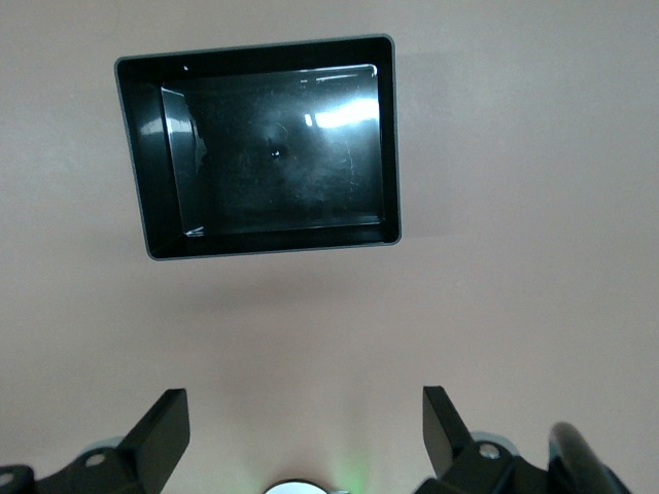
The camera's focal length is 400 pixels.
(1) The spot at pixel column 75, row 214 — depth? Round it.
Solution: The camera is 60 cm from the spot at pixel column 75, row 214.
(2) What's the range from the camera to the box seen at column 256, row 51? Round it.
Solution: Estimated at 47 cm.
(3) How distant is the spot at pixel column 380, row 214 from the spot at pixel column 173, row 43? Round it.
Solution: Roughly 37 cm in a straight line.
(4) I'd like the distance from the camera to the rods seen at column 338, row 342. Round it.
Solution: This photo doesn't show any rods.
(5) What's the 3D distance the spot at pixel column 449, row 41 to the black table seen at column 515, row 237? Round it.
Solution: I don't see a black table.
